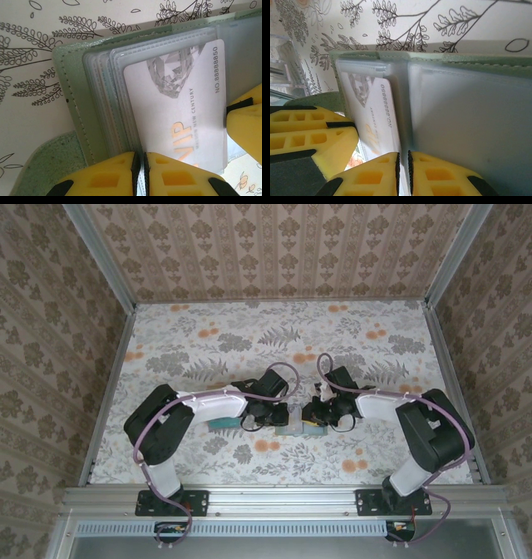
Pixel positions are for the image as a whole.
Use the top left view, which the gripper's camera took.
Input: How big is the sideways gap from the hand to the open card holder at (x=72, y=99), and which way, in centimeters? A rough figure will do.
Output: left: 3
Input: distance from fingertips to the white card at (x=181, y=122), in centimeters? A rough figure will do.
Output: 3
